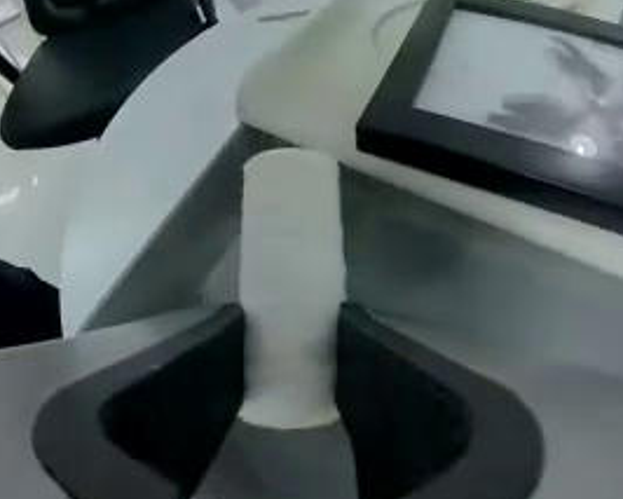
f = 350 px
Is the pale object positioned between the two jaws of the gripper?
Yes, the pale object is positioned between the two jaws.
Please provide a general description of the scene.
A gripper with two dark jaws holds an upright, pale, rounded object above a grey surface. A framed picture lies at the upper right, and a seat is visible at the upper left beside a white surface with a curved edge.
Estimate the real-world distance between the spot at pixel x=364, y=352 and the spot at pixel x=139, y=19. No need to be exact. Write numbers in words.
Ninety-one centimetres.
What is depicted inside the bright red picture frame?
The frame is black, not red; it shows a dark, leaf-like or petal-like shape.
Quick one: depth of the small white cylinder near x=289, y=235? No need to be exact. Write numbers in words.
Eleven centimetres.
